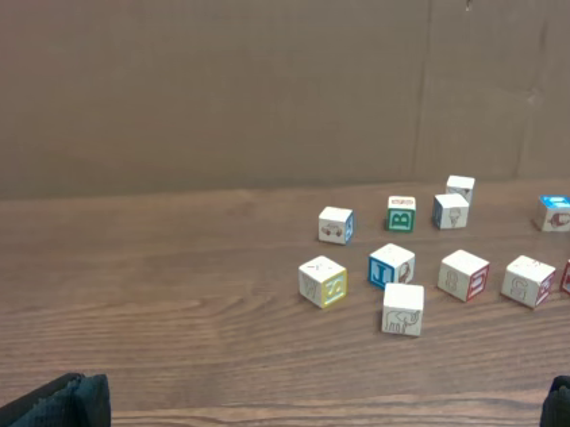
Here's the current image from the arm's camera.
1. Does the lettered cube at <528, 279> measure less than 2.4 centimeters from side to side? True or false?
false
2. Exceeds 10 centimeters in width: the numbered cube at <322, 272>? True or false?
false
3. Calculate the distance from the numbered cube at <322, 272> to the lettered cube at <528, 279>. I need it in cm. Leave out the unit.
17.3
